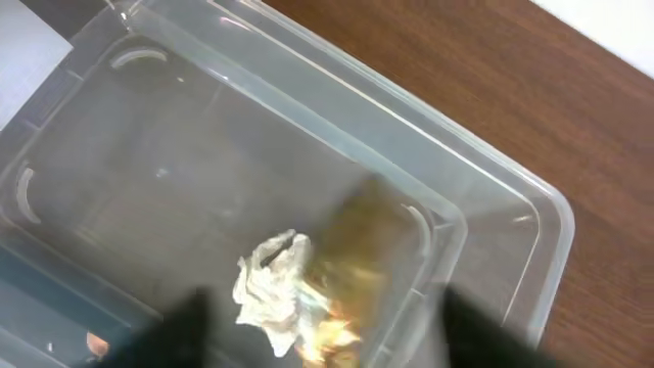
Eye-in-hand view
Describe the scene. A clear plastic container sits on a brown wood-grain surface, seen from above. Inside it are a crumpled white piece that looks like tissue and a blurry, shiny gold-brown item. Dark, blurred gripper tips show at the bottom edge.
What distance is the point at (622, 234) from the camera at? Roughly 0.285 meters from the viewpoint.
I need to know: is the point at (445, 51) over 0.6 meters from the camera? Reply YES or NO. NO.
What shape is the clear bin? Rectangular with rounded corners
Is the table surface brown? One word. Yes
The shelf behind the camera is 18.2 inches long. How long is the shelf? 18.2 inches
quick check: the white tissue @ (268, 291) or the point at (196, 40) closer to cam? The white tissue @ (268, 291) is closer to the camera.
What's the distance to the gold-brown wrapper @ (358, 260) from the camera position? That's 0.250 meters.
